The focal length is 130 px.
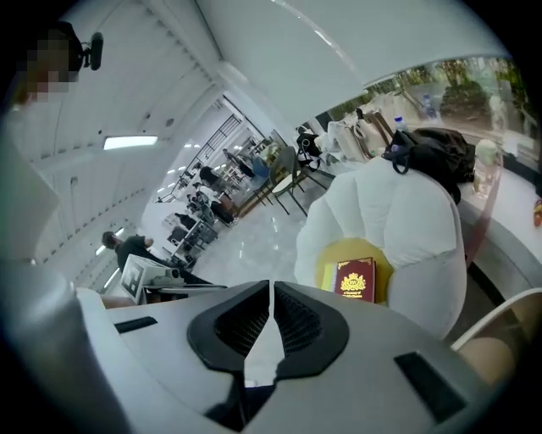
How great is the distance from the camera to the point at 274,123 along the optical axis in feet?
6.34

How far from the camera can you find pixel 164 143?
240.6 centimetres

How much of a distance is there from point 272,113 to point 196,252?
4.58 meters

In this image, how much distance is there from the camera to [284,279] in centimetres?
108.2

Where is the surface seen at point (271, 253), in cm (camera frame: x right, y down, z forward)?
(-1.6, 39.9, 146.3)

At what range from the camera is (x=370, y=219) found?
492 mm

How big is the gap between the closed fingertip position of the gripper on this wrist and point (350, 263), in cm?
54.4

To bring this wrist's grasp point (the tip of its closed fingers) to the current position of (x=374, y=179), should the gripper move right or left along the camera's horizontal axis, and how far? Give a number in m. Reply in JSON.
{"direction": "right", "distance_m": 0.392}

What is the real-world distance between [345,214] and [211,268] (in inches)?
109.78

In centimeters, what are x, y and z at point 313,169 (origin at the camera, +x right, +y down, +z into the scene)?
(51.4, -63.3, 150.7)

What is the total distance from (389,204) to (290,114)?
1.91 m

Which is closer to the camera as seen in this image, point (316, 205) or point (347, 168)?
point (316, 205)

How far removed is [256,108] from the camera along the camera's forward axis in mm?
1939

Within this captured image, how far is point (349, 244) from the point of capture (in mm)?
632

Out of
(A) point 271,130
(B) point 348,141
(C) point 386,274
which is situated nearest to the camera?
(C) point 386,274

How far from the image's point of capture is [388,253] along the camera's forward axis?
41.5 cm

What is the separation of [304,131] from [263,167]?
35.77 inches

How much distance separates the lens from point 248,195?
3.40m

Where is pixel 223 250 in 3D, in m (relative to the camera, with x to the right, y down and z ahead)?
(-1.094, 0.681, 2.684)

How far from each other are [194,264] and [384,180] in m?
4.72

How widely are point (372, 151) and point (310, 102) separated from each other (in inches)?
33.58

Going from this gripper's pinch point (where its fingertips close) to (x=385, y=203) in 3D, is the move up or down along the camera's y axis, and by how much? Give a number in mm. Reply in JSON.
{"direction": "up", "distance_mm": 108}

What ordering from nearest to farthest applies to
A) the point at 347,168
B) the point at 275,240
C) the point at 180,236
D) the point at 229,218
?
the point at 347,168
the point at 275,240
the point at 229,218
the point at 180,236

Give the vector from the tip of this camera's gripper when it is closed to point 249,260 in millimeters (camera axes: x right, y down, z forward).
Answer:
(-316, 515, 1607)

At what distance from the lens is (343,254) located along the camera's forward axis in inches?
24.40

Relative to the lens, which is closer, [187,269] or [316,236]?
[316,236]
